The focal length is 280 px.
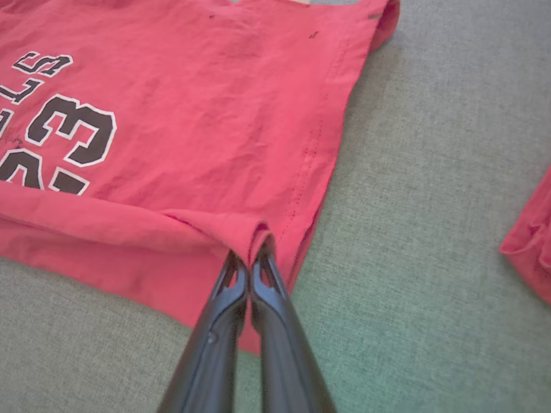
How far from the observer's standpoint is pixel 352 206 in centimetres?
15.2

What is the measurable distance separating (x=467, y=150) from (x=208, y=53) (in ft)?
0.543

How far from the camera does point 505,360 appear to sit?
124 millimetres

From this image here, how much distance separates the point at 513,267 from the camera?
13.7 centimetres

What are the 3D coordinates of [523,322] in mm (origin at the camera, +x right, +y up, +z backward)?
(110, -52, -128)

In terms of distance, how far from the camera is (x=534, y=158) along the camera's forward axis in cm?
15.8

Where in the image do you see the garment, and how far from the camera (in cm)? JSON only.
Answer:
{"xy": [199, 91], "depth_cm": 18.0}

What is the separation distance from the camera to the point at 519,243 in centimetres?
13.5

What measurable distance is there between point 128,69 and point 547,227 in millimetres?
258

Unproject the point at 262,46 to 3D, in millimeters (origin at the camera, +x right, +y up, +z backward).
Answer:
(-9, 105, -194)

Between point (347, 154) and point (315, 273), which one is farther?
point (347, 154)

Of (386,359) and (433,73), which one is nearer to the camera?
(386,359)

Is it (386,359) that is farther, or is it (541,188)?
(541,188)

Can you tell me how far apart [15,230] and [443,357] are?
0.792ft

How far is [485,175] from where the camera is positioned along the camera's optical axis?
15.5cm

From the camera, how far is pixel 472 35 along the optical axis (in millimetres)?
196

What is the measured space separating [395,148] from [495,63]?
89 millimetres

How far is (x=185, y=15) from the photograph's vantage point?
204mm
